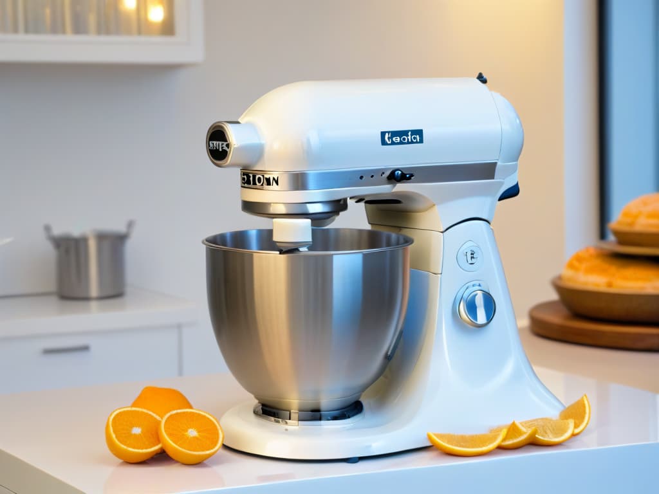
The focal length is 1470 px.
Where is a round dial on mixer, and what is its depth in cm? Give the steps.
Pixel: (476, 306)
Opposite edges: (474, 283), (478, 327)
Size in the image = sqrt((478 - 474)^2 + (327 - 283)^2) = 44 px
Real size ≈ 4.4 cm
Depth = focal length * real size / size in the image = 1470 * 4.4 / 44 = 147.0 cm
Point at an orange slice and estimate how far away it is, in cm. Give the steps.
Pixel: (467, 442)
Opposite edges: (432, 444), (502, 439)
Size in the image = sqrt((502 - 432)^2 + (444 - 439)^2) = 70 px
Real size ≈ 6.6 cm
Depth = focal length * real size / size in the image = 1470 * 6.6 / 70 = 138.6 cm
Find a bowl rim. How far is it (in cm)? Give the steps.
Pixel: (312, 253)
Opposite edges: (201, 243), (413, 241)
Size in the image = sqrt((413 - 201)^2 + (243 - 241)^2) = 212 px
Real size ≈ 20.1 cm
Depth = focal length * real size / size in the image = 1470 * 20.1 / 212 = 139.4 cm
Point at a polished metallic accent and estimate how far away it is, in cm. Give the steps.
Pixel: (375, 175)
Opposite edges: (241, 181), (495, 169)
Size in the image = sqrt((495 - 241)^2 + (181 - 169)^2) = 254 px
Real size ≈ 24.3 cm
Depth = focal length * real size / size in the image = 1470 * 24.3 / 254 = 140.6 cm
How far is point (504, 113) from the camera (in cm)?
146.0
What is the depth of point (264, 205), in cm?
136.5
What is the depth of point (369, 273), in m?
1.355
